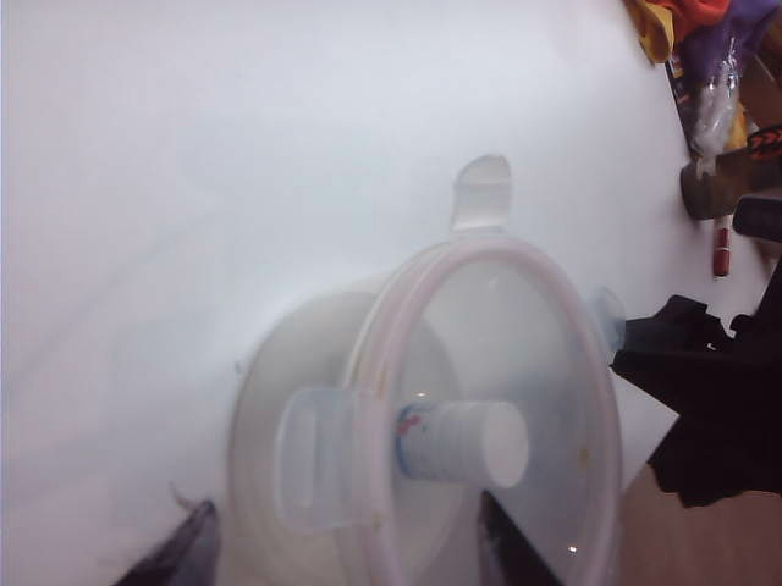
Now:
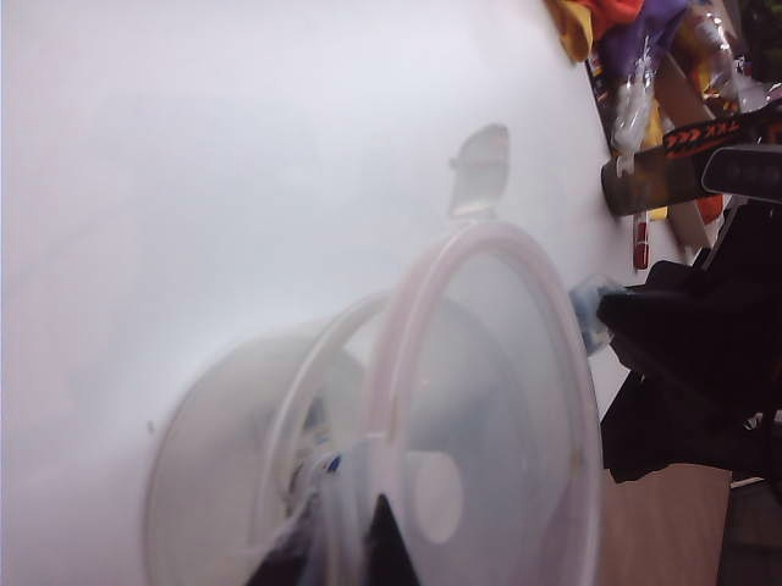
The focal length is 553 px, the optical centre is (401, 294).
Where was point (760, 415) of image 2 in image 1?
moved
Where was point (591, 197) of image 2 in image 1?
[669, 199]
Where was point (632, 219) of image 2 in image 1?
[712, 223]
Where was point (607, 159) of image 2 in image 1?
[687, 161]
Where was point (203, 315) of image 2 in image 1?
[285, 269]
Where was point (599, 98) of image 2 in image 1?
[679, 100]
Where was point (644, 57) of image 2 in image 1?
[729, 59]
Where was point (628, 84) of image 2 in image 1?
[711, 87]
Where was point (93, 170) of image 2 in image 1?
[199, 133]
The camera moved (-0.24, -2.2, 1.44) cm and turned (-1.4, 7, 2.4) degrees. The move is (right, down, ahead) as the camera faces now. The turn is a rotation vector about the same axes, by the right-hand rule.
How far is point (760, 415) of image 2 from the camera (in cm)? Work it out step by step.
Match in image 1: it moved, so can't triangulate
Depth by eye ≈ 23.5 cm
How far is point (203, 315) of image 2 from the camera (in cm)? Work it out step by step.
Match in image 1: (285, 269)
Lens distortion: small
Without the rotation = (285, 269) rotated by (1.4, -7, -2.4) degrees = (211, 261)
Disparity in y = 261 - 315 = -54 px
Pixels from centre = 261 - 294 = -33 px
Depth = (focal length * move down - pixels from centre * move ahead) / disparity = (553 * (-2.2) - (-33) * 1.44) / (-54) = (-1216.6 - (-47.52)) / (-54) = -1169.08 / (-54) = 21.6 cm
